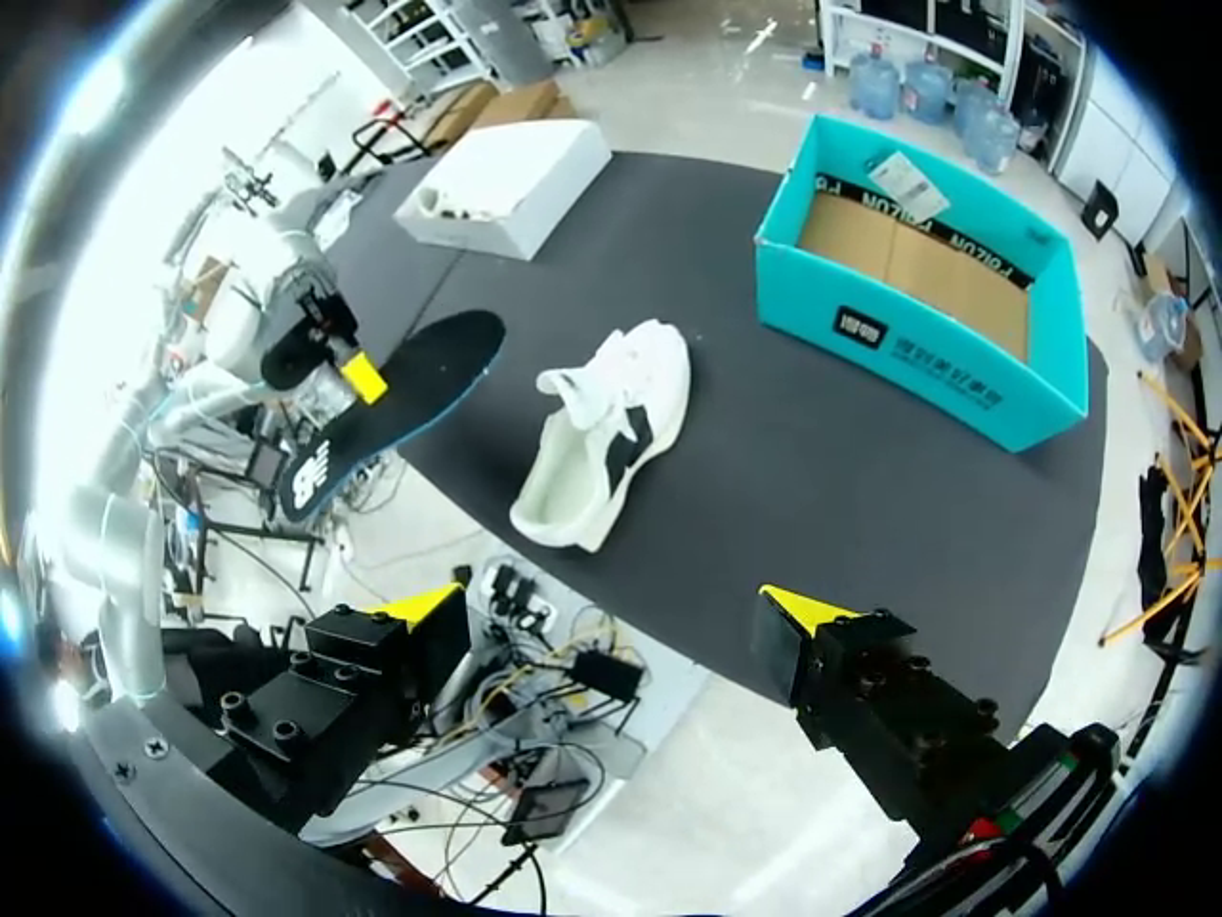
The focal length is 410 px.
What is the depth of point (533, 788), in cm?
67.8
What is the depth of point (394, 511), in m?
1.582
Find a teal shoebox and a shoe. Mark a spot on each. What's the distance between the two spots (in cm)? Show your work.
Teal shoebox: pixel (898, 262), depth ≈ 41.9 cm
Shoe: pixel (621, 415), depth ≈ 41.7 cm
Difference in the image plane ≈ 45.3 cm
Depth difference = 41.9 − 41.7 = 0.2 cm
Straight-line distance = √(difference in the image plane² + depth difference²) = √(45.3² + 0.2²) = 45.3 cm
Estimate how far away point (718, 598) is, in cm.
41.9
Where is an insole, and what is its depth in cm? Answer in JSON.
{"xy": [440, 363], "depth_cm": 31.5}
